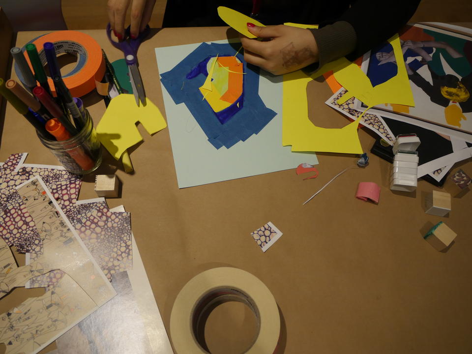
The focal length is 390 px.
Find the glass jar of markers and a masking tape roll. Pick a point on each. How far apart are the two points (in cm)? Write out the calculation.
Glass jar of markers: pixel (77, 149), depth ≈ 52.4 cm
Masking tape roll: pixel (84, 63), depth ≈ 61.6 cm
Difference across the image ≈ 14.6 cm
Depth difference = 61.6 - 52.4 = 9.2 cm
Total distance = √(difference across the image² + depth difference²) = √(14.6² + 9.2²) = 17.3 cm
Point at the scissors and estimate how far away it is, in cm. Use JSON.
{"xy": [132, 59], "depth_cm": 58.7}
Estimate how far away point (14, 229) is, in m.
0.537
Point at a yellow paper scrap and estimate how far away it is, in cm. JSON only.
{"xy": [126, 122], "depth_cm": 60.5}
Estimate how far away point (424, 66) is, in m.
0.687
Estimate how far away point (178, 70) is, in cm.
65.8
